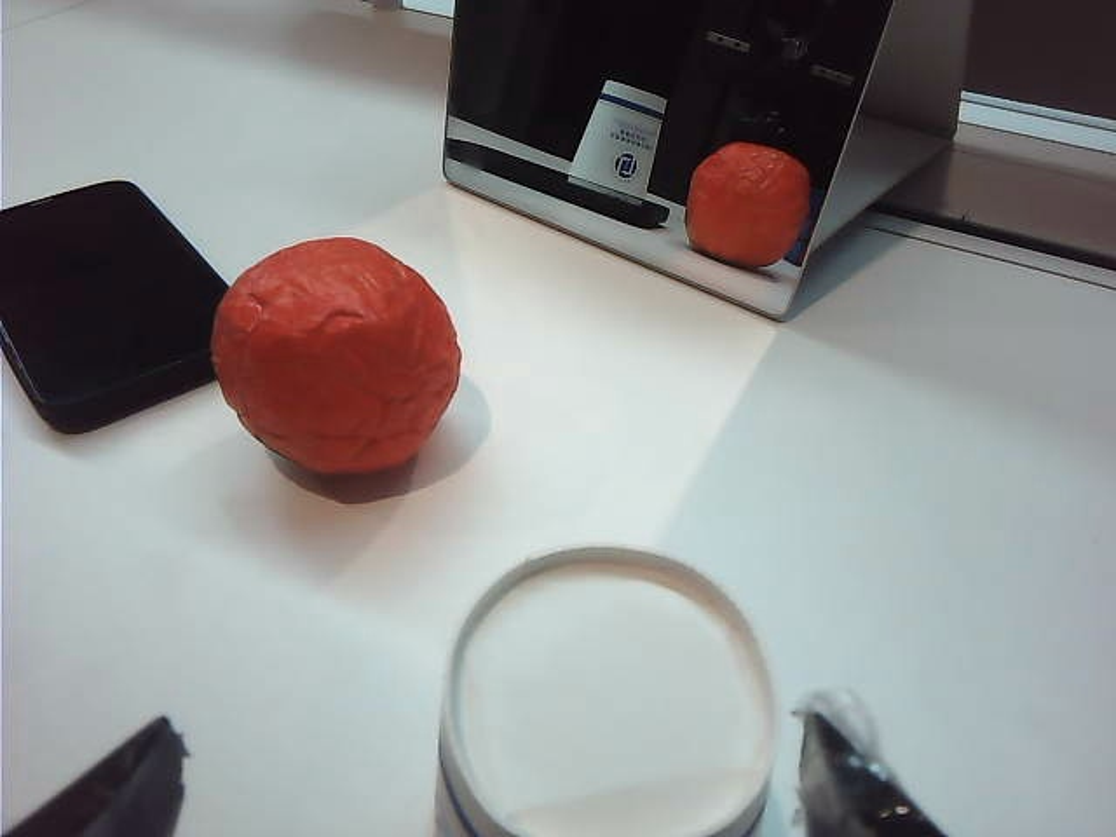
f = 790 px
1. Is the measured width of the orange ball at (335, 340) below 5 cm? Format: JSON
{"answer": false}
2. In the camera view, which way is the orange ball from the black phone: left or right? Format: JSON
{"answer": "right"}
